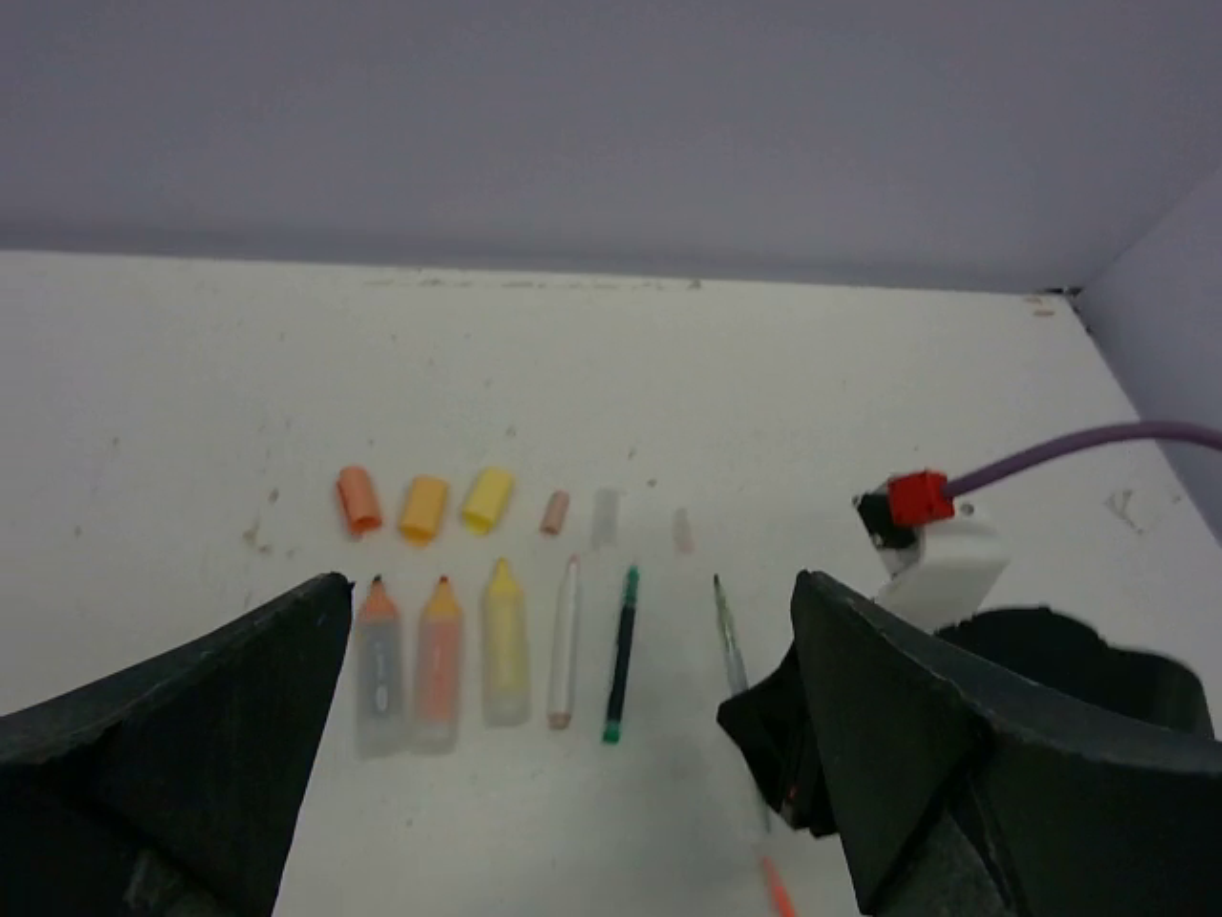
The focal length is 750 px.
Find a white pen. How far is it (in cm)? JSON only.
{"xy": [562, 688], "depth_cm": 44.6}
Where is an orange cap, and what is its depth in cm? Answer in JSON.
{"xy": [354, 486], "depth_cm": 46.7}
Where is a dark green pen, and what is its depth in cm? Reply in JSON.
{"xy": [634, 574], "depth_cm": 50.1}
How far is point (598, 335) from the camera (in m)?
0.61
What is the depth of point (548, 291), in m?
0.62
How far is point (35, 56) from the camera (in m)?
0.43
